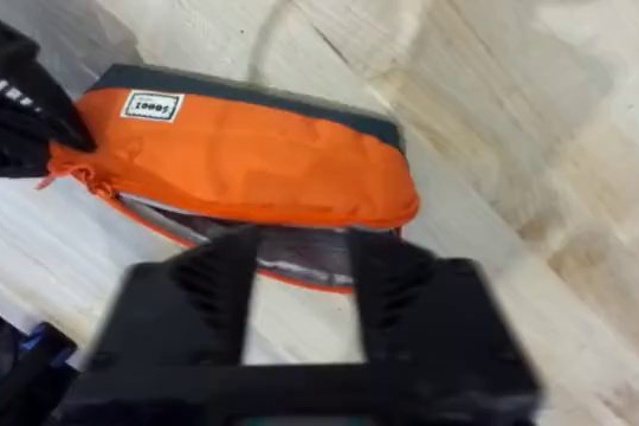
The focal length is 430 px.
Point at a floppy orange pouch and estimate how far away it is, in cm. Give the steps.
Position in the image: (221, 155)
Edge pixels: (90, 132), (408, 220)
Span in the image = √((408 − 90)² + (220 − 132)²) = 330 px
Real span ≈ 19.6 cm
Distance from the camera = focal length × real span / span in the image = 430 × 19.6 / 330 = 25.5 cm
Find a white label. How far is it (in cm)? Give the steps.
Position in the image: (150, 105)
Edge pixels: (125, 103), (178, 108)
Span in the image = √((178 − 125)² + (108 − 103)²) = 53 px
Real span ≈ 3.5 cm
Distance from the camera = focal length × real span / span in the image = 430 × 3.5 / 53 = 28.4 cm
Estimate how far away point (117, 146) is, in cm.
25.5
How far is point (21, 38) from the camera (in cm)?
22.7
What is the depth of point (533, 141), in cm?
27.6
